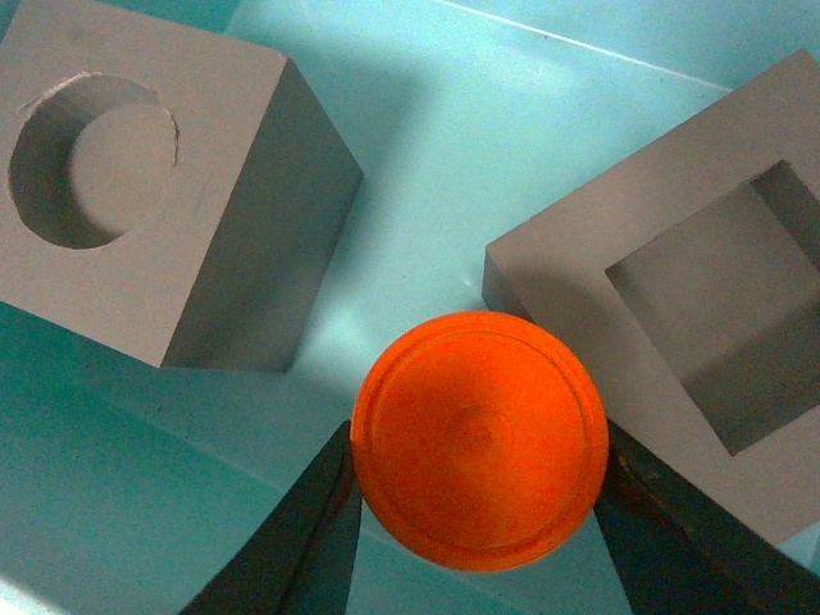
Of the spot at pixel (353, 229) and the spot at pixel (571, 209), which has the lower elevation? The spot at pixel (353, 229)
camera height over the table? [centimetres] About 20.5 cm
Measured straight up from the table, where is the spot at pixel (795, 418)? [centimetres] About 7.9 cm
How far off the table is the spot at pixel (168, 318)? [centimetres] About 8.3 cm
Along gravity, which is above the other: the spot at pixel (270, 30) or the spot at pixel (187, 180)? The spot at pixel (187, 180)
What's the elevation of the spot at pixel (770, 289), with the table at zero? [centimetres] About 7.0 cm
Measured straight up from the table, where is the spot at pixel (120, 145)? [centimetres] About 7.5 cm
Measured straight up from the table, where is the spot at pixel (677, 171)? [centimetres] About 8.0 cm
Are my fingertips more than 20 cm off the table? No
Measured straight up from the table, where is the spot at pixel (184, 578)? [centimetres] About 7.4 cm
